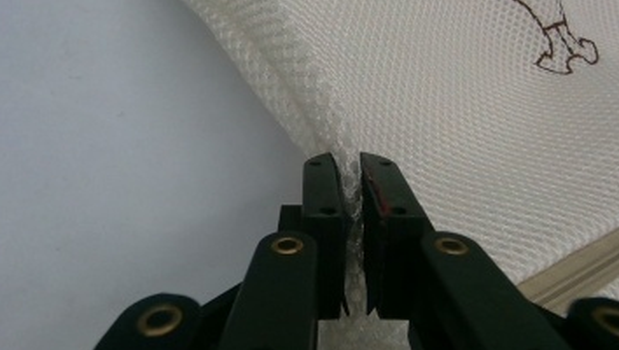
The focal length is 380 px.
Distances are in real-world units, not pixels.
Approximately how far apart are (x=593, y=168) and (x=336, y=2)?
149 mm

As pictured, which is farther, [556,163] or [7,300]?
[556,163]

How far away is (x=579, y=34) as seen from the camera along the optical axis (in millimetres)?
226

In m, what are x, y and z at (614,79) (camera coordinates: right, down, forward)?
(0.174, -0.055, 0.214)

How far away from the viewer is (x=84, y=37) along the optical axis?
0.186 metres

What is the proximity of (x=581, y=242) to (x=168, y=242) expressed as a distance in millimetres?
170

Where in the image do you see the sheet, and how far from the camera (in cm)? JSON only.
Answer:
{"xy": [70, 172], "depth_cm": 15.1}

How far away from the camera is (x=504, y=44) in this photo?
0.209 metres

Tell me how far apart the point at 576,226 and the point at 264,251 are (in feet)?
0.512

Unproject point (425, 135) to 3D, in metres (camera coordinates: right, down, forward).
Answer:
(0.054, -0.018, 0.176)

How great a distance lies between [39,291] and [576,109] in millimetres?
254

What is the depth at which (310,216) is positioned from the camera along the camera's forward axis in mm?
79

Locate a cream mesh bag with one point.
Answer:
(481,119)

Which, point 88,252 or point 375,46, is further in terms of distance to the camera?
point 375,46

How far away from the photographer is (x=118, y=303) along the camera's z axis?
13.0 cm

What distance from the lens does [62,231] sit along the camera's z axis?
0.457ft

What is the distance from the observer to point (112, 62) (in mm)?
180

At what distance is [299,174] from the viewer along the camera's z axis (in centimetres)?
16.1
